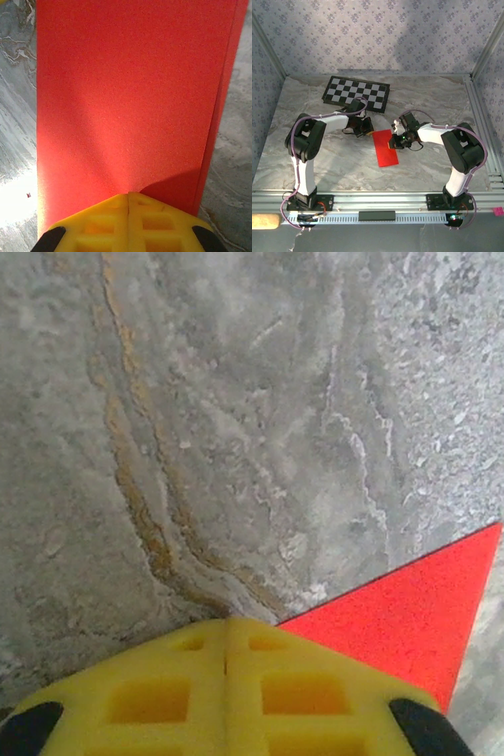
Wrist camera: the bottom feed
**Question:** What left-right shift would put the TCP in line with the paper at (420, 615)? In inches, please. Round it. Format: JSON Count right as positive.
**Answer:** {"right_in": 2}

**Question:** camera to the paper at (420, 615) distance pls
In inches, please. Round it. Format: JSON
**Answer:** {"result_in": 5}

